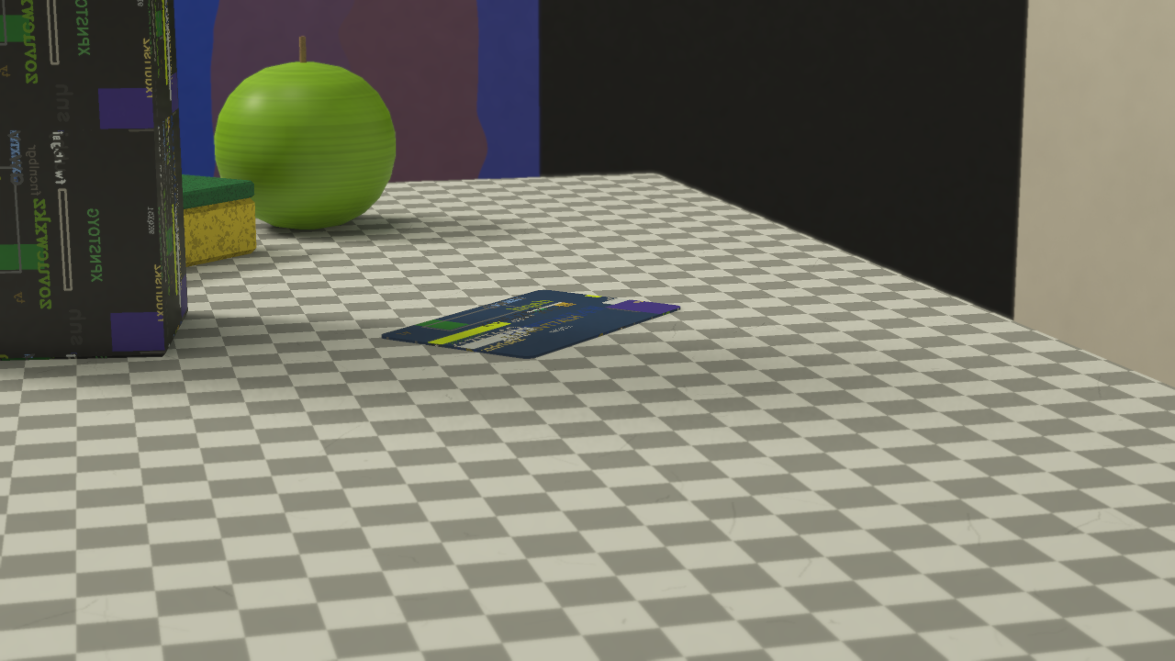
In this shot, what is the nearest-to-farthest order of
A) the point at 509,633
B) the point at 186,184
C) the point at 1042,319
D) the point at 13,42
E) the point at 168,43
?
the point at 509,633, the point at 13,42, the point at 168,43, the point at 186,184, the point at 1042,319

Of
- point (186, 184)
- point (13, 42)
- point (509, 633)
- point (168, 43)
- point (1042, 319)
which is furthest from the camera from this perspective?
point (1042, 319)

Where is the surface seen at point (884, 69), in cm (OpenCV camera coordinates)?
(62.1, -54.6, 393.9)

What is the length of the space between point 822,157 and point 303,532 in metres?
3.741

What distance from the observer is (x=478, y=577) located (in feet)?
1.129

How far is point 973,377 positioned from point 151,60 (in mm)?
236

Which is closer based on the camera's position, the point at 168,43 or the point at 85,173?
the point at 85,173

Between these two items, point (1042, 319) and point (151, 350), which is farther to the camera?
point (1042, 319)

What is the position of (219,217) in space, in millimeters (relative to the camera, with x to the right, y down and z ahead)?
(-132, -41, 675)

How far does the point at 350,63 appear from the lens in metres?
1.171

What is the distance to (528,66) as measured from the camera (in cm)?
120.1

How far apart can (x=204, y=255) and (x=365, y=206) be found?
9.0 cm

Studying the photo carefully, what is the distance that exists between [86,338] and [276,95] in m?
0.218

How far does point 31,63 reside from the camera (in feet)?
1.653

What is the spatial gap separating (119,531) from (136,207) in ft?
0.536

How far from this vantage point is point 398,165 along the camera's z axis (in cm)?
119.2

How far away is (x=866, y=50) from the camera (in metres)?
3.952

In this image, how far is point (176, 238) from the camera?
558 millimetres

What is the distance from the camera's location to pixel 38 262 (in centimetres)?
51.5

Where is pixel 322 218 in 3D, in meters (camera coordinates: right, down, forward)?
(-0.103, -0.044, 0.732)

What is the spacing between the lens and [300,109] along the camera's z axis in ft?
2.344

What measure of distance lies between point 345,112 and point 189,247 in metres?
0.092

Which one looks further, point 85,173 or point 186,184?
point 186,184
